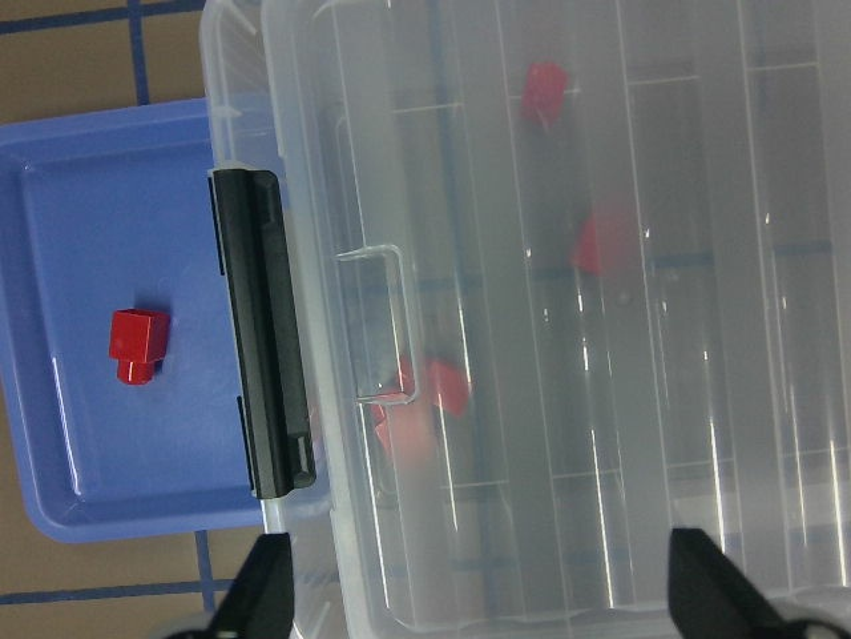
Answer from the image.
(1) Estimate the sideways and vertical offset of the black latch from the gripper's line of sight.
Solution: I'd say 102 mm left and 32 mm up.
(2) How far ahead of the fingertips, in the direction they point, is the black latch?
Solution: About 169 mm along the axis.
